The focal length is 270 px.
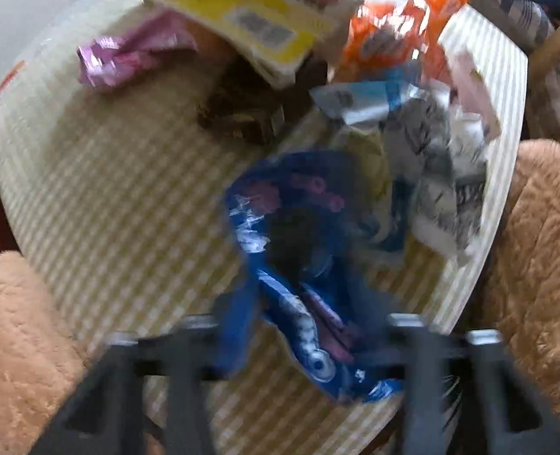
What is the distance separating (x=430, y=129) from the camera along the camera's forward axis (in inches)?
4.37

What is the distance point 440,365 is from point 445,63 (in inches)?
7.22

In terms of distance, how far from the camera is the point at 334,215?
0.11 m

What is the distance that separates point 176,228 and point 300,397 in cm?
11.4

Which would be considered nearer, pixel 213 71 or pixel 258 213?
pixel 258 213

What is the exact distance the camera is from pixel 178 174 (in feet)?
0.48

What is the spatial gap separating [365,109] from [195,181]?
0.321 feet

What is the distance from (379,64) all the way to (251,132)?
7.5cm

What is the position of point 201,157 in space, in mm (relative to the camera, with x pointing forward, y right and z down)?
(148, -46, -40)

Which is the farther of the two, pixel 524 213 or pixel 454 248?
pixel 524 213

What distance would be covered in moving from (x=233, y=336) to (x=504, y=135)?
249 millimetres

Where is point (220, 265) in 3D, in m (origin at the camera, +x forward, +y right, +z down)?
(0.138, -0.031, 0.020)

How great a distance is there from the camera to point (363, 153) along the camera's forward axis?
11.0cm

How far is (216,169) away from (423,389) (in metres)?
0.14

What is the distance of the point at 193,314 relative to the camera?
0.436 feet

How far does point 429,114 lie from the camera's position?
0.11 m

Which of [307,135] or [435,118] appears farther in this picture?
[307,135]

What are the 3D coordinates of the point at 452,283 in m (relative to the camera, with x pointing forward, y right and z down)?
(0.138, 0.105, 0.037)

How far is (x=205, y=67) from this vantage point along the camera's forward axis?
160 mm

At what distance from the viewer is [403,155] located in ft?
0.38

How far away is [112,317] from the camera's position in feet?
0.42
